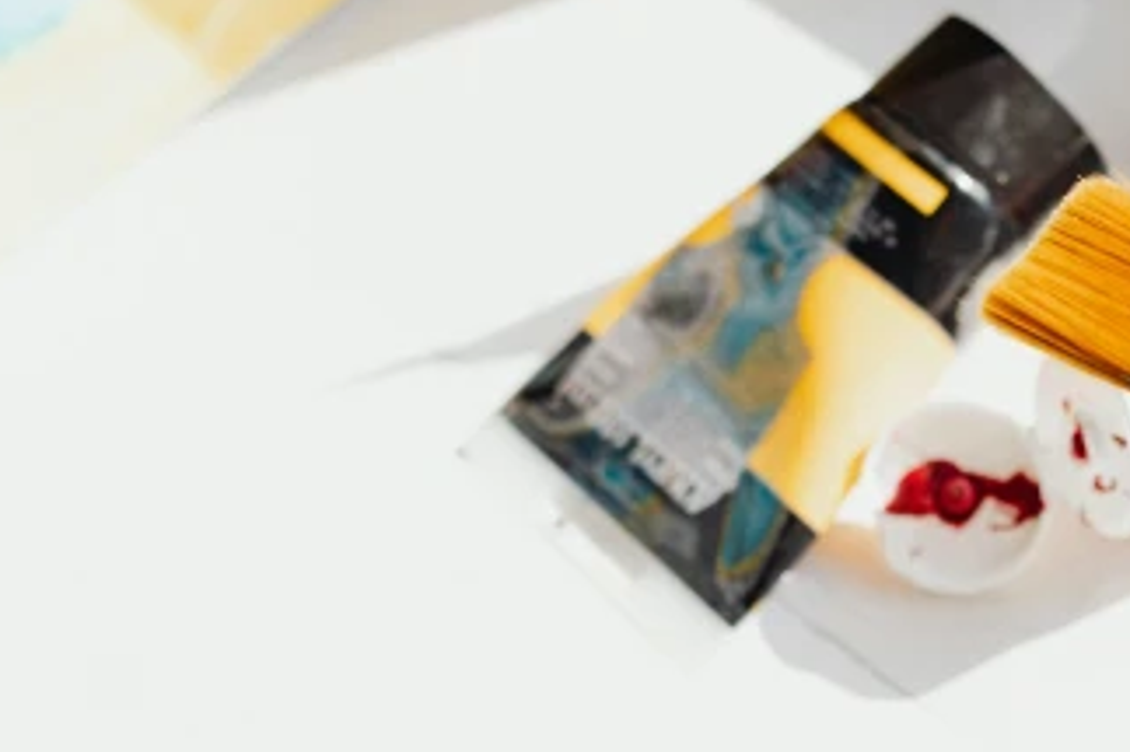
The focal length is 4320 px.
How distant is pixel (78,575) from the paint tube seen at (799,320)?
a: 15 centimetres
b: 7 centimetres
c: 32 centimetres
a: 15 centimetres
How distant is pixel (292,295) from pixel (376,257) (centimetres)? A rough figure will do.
2 centimetres
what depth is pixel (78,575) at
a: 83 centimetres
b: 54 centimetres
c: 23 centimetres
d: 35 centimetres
a: 83 centimetres
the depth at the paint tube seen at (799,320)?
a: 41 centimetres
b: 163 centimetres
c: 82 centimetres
c: 82 centimetres
